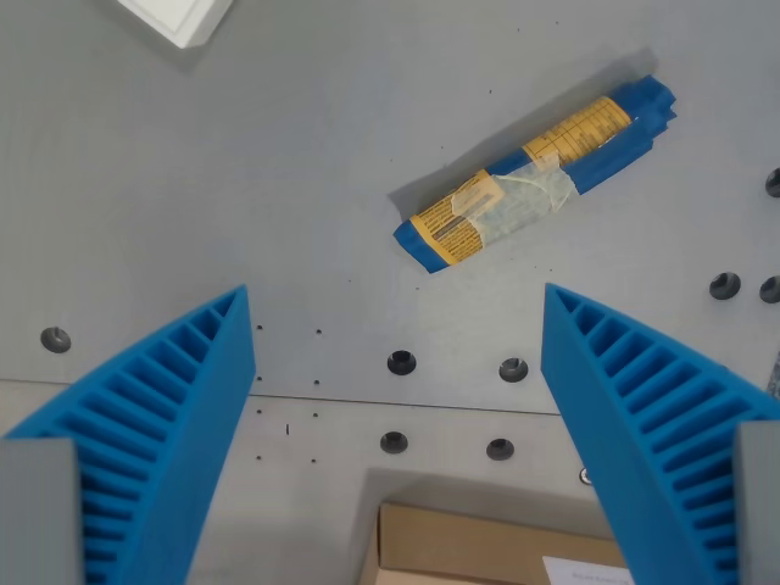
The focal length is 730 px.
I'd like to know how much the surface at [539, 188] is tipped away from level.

Approx. 8°.

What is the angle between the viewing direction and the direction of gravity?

Approx. 25°.

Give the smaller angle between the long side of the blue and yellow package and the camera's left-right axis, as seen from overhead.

Approx. 33°.

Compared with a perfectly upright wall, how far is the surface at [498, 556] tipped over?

Approx. 0°.

